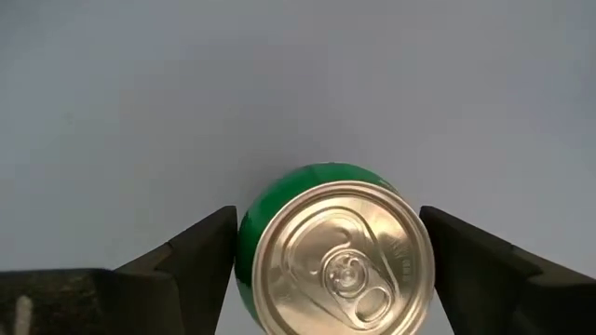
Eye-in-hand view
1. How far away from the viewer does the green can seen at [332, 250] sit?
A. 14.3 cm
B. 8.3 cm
B.
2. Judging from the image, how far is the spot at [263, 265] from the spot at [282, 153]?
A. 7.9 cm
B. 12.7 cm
B.
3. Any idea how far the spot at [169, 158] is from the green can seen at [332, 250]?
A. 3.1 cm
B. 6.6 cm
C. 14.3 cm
C.
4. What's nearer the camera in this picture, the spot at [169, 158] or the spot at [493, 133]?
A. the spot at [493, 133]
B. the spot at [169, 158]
B.
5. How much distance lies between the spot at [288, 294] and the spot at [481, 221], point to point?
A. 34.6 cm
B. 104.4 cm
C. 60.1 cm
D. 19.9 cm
D.
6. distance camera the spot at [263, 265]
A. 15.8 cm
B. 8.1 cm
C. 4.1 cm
B.
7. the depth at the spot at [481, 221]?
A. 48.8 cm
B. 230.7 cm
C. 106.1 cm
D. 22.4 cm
D.
